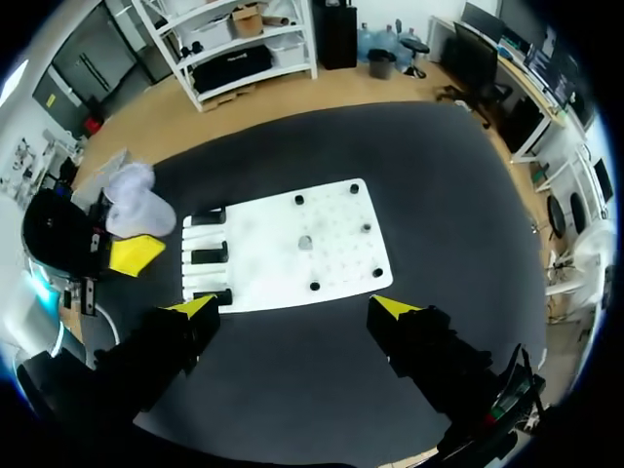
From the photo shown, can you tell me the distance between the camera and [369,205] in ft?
0.92

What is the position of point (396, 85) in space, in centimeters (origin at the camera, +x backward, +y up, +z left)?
(-141.1, 130.2, -88.1)

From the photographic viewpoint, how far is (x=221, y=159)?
1.164 ft

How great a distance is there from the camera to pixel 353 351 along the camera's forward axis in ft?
0.73

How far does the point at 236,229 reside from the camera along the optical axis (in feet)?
0.96

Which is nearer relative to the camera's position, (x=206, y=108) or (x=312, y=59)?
(x=312, y=59)

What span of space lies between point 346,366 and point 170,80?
3.75 meters

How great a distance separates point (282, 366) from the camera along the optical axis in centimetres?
22.5

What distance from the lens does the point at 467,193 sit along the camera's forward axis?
267 millimetres

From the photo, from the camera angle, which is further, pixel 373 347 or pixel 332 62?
pixel 332 62

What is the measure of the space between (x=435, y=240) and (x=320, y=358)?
0.745ft

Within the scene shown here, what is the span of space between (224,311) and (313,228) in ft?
0.55

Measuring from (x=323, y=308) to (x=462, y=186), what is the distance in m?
0.31

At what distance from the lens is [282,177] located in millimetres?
320

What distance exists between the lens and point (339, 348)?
0.23m

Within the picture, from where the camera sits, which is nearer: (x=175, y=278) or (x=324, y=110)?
(x=175, y=278)

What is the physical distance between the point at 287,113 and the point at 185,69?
109.8 centimetres

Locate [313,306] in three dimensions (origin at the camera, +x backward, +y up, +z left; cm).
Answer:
(-24.8, -10.1, -1.7)

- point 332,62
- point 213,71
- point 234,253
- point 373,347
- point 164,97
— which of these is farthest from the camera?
point 164,97

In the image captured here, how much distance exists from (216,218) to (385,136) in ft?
1.04

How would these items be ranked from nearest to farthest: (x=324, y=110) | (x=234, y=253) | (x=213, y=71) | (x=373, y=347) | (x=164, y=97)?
(x=373, y=347), (x=234, y=253), (x=324, y=110), (x=213, y=71), (x=164, y=97)

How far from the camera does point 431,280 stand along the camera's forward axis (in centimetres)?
23.5

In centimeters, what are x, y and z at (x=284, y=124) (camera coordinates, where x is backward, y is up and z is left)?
(-36.4, 19.9, 3.1)
